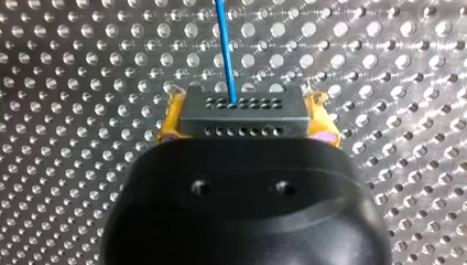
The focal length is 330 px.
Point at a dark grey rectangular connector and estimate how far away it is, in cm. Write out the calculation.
Pixel: (268, 114)
Edge pixels: (182, 112), (307, 112)
Apparent span = 307 − 182 = 125 px
Physical span ≈ 4.3 cm
Depth = focal length × physical span / apparent span = 330 × 4.3 / 125 = 11.4 cm
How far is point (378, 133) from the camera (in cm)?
23.3
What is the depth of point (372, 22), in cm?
20.8
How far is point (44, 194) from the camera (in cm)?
31.1
